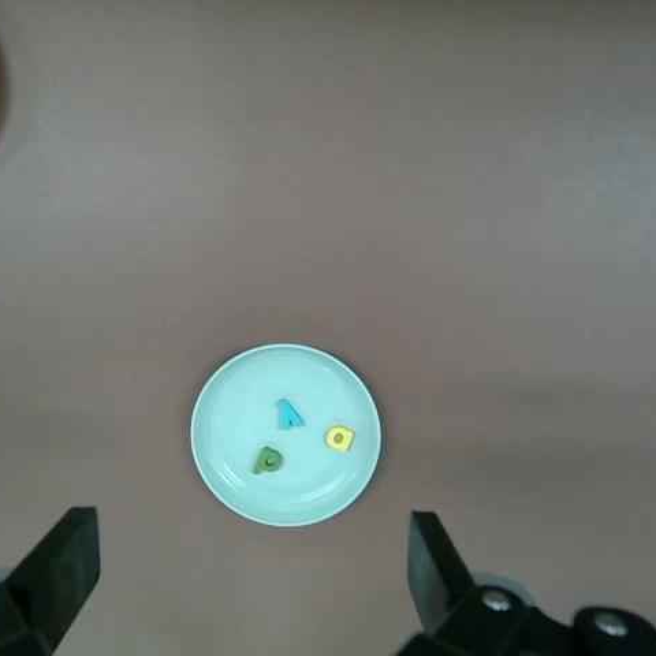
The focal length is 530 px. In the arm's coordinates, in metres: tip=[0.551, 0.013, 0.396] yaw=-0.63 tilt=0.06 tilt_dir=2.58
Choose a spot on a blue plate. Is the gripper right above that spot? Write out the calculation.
Blue plate: pixel (315, 479)
Where the gripper would land: (302, 343)
Error right in the image: about 0.011 m
Error up in the image: about -0.152 m
Image right, in the arm's axes = (cos(yaw), sin(yaw)) = (cos(-0.63), sin(-0.63)) = (0.808, -0.589)
Image up, in the arm's axes = (-sin(yaw), cos(yaw)) = (0.589, 0.808)
Move = error right * image right + error up * image up = 0.011 * (0.808, -0.589) + (-0.152) * (0.589, 0.808) = (-0.081, -0.129) m
Goal = tip + move = (0.551, 0.013) + (-0.081, -0.129) = (0.470, -0.116) m
Length of the move = sqrt((-0.081)^2 + (-0.129)^2) = 0.152 m
Lined up (within 0.02 m)? 0.152 >= 0.02, so no
